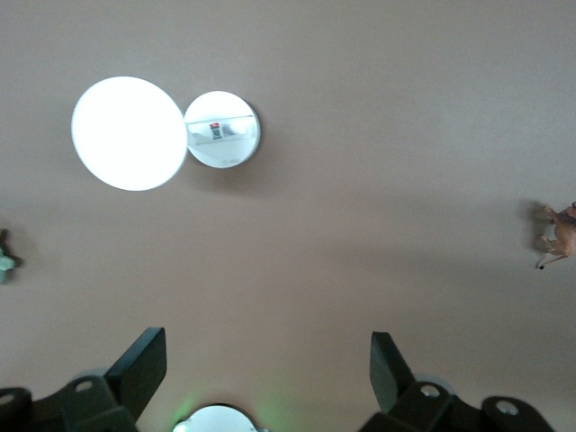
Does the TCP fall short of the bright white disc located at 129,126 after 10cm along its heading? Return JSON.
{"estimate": true}
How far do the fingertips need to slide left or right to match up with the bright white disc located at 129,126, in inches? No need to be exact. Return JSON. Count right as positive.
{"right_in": -6}
